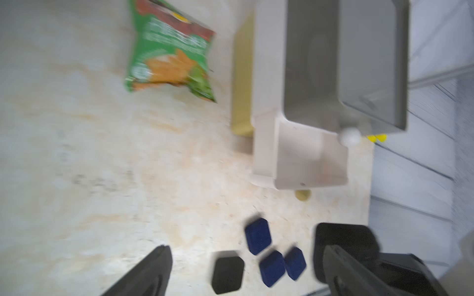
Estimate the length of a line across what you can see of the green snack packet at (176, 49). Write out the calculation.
Real size ≈ 9.6 cm
Edges: (134, 48), (206, 51)
Apparent size = √((206 - 134)² + (51 - 48)²) = 72 px
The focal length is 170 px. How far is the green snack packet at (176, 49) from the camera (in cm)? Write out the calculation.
Distance = focal length × real size / apparent size = 170 × 9.6 / 72 = 22.7 cm
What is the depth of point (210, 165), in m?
0.312
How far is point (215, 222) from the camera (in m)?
0.319
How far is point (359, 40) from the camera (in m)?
0.184
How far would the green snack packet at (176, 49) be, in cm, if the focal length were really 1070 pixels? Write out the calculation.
Distance = focal length × real size / apparent size = 1070 × 9.6 / 72 = 142.7 cm
